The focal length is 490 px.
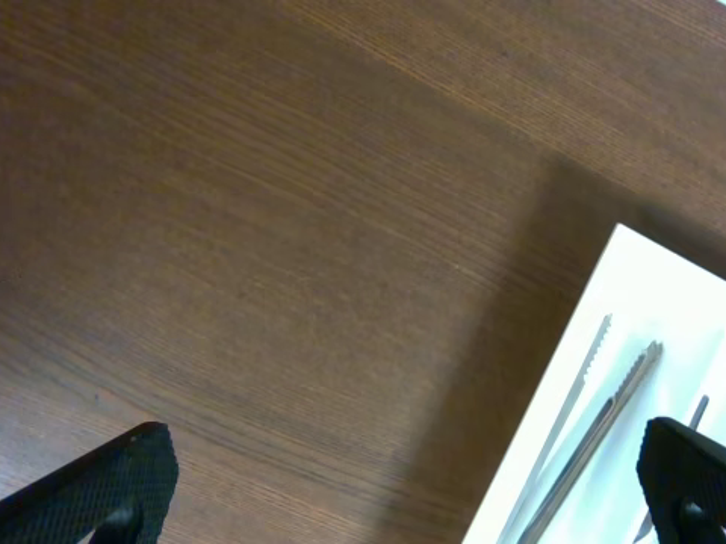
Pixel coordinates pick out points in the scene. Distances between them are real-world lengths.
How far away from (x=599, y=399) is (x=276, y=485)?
222 millimetres

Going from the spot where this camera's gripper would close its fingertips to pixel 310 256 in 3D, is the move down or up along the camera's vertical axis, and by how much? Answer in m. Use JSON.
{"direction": "up", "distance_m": 0.044}

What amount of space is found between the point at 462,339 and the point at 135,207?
0.223 metres

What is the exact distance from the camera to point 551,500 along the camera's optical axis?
0.321 m

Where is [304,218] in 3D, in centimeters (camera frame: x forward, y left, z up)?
(32.0, 3.6, 3.4)

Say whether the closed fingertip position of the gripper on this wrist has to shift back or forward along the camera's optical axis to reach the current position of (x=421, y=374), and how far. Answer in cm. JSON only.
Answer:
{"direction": "forward", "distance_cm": 22.8}

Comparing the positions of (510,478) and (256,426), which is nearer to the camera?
(510,478)

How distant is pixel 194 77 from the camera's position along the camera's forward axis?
0.319 metres

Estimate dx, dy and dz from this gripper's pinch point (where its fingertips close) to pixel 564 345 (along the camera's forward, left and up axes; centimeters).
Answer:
(17.9, -10.8, -0.9)

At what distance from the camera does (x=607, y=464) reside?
319mm

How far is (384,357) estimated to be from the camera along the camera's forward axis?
322 millimetres

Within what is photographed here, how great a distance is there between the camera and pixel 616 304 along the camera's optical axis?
12.48 inches

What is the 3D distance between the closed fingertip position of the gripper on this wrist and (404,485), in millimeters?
253

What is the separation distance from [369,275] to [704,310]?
0.208m

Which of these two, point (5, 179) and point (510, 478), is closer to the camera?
point (510, 478)

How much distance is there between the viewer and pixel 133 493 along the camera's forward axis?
0.086 metres

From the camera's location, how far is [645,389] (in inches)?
12.39

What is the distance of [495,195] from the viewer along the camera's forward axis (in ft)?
1.054

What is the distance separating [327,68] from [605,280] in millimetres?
218

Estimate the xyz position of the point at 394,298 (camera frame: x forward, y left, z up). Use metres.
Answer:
(0.322, -0.021, -0.017)

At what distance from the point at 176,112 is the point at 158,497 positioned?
277 millimetres

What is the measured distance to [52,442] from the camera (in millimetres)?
321

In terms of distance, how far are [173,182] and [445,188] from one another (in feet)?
0.566

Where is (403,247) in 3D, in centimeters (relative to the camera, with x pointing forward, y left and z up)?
(32.1, -2.7, 1.6)

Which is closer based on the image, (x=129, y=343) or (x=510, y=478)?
(x=510, y=478)
